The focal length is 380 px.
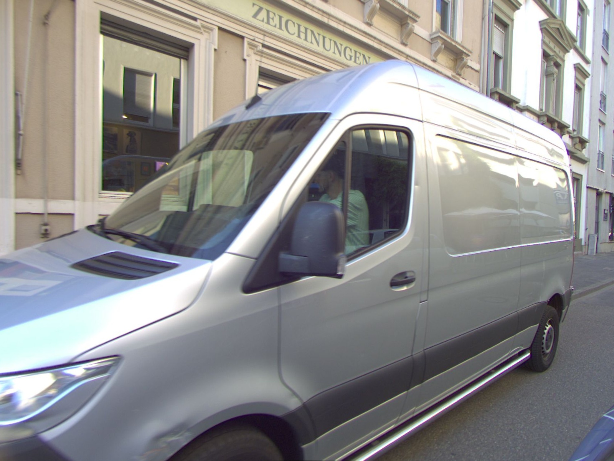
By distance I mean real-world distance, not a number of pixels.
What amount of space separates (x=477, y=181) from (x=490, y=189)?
218 mm

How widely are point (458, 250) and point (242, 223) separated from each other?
164cm

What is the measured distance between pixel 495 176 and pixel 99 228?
2876 millimetres

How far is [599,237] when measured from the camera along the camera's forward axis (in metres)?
17.8

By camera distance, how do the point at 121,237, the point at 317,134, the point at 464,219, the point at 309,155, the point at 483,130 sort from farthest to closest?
the point at 483,130, the point at 464,219, the point at 121,237, the point at 317,134, the point at 309,155

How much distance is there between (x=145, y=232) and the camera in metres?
1.90

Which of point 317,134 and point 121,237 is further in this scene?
point 121,237

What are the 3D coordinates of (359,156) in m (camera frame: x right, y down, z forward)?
(0.30, -0.41, 2.16)

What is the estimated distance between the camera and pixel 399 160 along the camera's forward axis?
8.04 ft

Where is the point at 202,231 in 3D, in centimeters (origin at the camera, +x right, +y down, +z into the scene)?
(-46, 1, 167)

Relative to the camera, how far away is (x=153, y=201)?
2986mm

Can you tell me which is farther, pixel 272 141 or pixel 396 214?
pixel 396 214

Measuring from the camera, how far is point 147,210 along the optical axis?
115 inches

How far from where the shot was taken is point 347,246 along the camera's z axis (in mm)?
2361

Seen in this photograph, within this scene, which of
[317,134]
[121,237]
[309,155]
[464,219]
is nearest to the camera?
[309,155]

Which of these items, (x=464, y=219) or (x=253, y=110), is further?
(x=464, y=219)

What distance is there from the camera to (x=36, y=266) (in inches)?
65.1

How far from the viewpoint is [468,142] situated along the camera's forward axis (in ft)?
9.20

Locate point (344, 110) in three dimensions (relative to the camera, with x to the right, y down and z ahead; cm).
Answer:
(19, -57, 187)

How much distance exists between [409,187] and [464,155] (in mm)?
660

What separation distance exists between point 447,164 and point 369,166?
0.62 metres

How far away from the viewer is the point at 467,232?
2.71 metres

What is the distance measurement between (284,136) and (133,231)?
2.98 feet
